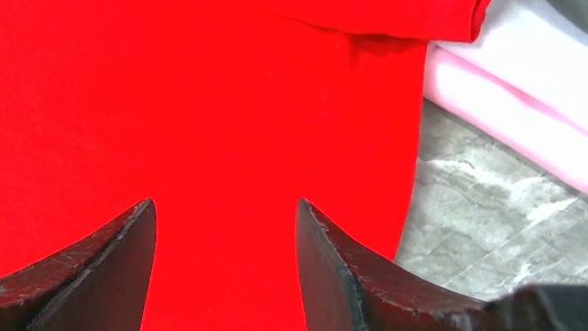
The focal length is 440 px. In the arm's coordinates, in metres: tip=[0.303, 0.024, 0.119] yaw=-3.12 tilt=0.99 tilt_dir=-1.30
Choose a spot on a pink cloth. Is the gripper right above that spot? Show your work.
Pink cloth: at (465, 90)
Where the gripper would land: (295, 202)
Error right in the image ≈ 0.085 m
Error up in the image ≈ 0.054 m
Image right, in the arm's axes = (cos(yaw), sin(yaw)) = (cos(-3.12), sin(-3.12)) = (-1.000, -0.022)
Image up, in the arm's axes = (-sin(yaw), cos(yaw)) = (0.022, -1.000)
Move = error right * image right + error up * image up = 0.085 * (-1.000, -0.022) + 0.054 * (0.022, -1.000) = (-0.084, -0.056) m
Goal = tip + move = (0.303, 0.024) + (-0.084, -0.056) = (0.219, -0.032) m
Distance to move = sqrt((-0.084)^2 + (-0.056)^2) = 0.101 m
Lined up (within 0.02 m)? 0.101 >= 0.02, so no
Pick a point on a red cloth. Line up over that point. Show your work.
Red cloth: at (104, 81)
Where the gripper would land: (295, 202)
Error right in the image ≈ -0.132 m
Error up in the image ≈ 0.079 m
Image right, in the arm's axes = (cos(yaw), sin(yaw)) = (cos(-3.12), sin(-3.12)) = (-1.000, -0.022)
Image up, in the arm's axes = (-sin(yaw), cos(yaw)) = (0.022, -1.000)
Move = error right * image right + error up * image up = -0.132 * (-1.000, -0.022) + 0.079 * (0.022, -1.000) = (0.134, -0.076) m
Goal = tip + move = (0.303, 0.024) + (0.134, -0.076) = (0.437, -0.052) m
Distance to move = sqrt(0.134^2 + (-0.076)^2) = 0.154 m
Lined up before the move (within 0.02 m)? 0.154 >= 0.02, so no
